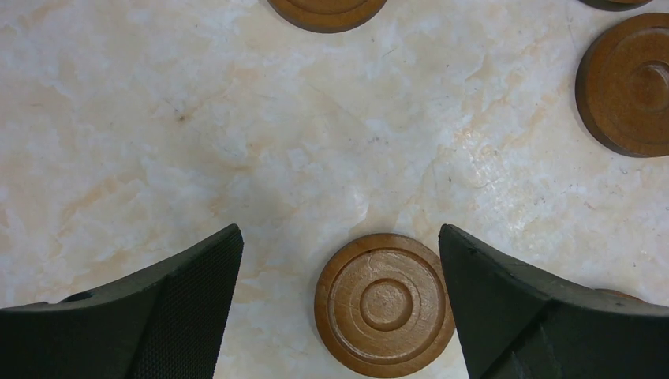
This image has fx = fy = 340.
### Find the distance between the spot at pixel column 28, row 273 and the camera. Answer in cm. Number only.
26.0

### Tell me the distance from the viewpoint to the spot at pixel column 458, row 352. Answer in cm. Number only.
27.0

### How far into the scene is the spot at pixel column 591, row 279, counting from the camera (cm)? Number only.
27.0

### Quick one: depth of the spot at pixel column 83, row 201 (cm)? Number only.
26.0

### So how far away from us is the spot at pixel column 555, row 69 in this picture (cm)? Number only.
26.8

### Is the gap between the camera and the spot at pixel column 561, row 218 smaller than 66 cm? Return a boolean.
true

### How far back from the lens is the spot at pixel column 566, row 112 (cm)? Number only.
26.8

